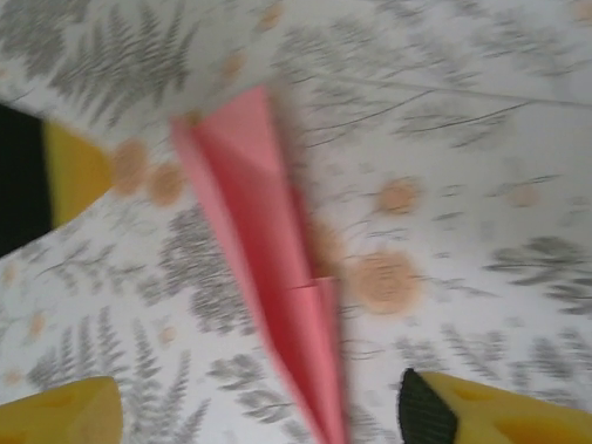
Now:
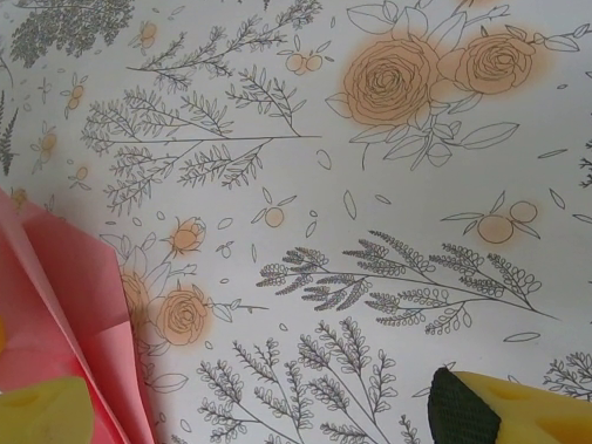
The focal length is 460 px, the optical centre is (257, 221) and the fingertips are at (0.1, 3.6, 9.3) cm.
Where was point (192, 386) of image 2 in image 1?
[386, 359]
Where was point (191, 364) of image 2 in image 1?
[387, 337]
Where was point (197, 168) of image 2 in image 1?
[421, 121]
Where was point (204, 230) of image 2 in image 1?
[422, 193]
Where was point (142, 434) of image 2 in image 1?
[324, 399]
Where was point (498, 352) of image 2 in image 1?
out of view
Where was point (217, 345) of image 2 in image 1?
[423, 323]
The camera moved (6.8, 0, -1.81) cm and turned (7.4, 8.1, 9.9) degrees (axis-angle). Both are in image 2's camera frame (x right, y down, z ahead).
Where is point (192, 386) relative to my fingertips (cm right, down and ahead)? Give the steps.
Same point in image 1: (386, 359)
Lens distortion: small
With the camera's turn undone = (386, 359) rotated by (-7.4, -8.1, -9.9) degrees = (349, 401)
Shift in x = 349 − 192 = 157 px
Pixels from centre = 349 − 257 = 92 px
Depth = (focal length × move right − pixels from centre × move ahead) / shift = (460 × 6.8 − 92 × (-1.81)) / 157 = (3128 − (-166.52)) / 157 = 3294.52 / 157 = 21.0 cm
Right of the camera = (x − centre x) × depth / focal length = (192 − 257) × 21.0 / 460 = -3.0 cm
Down from the camera = (y − centre y) × depth / focal length = (386 − 221) × 21.0 / 460 = 7.5 cm
Offset = (right, down, depth) − fingertips = (-3.0, 7.5, 21.0) − (0.1, 3.6, 9.3) = (-3.1, 3.9, 11.7) cm
Between the fingers? no
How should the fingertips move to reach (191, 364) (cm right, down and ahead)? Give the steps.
Same point in image 1: (387, 337)
Lens distortion: small
With the camera's turn undone = (387, 337) rotated by (-7.4, -8.1, -9.9) degrees = (346, 378)
Shift in x = 346 − 191 = 155 px
Pixels from centre = 346 − 257 = 89 px
Depth = (focal length × move right − pixels from centre × move ahead) / shift = (460 × 6.8 − 89 × (-1.81)) / 155 = (3128 − (-161.09)) / 155 = 3289.09 / 155 = 21.2 cm
Right of the camera = (x − centre x) × depth / focal length = (191 − 257) × 21.2 / 460 = -3.0 cm
Down from the camera = (y − centre y) × depth / focal length = (364 − 221) × 21.2 / 460 = 6.6 cm
Offset = (right, down, depth) − fingertips = (-3.0, 6.6, 21.2) − (0.1, 3.6, 9.3) = (-3.1, 3.0, 11.9) cm
Between the fingers? no
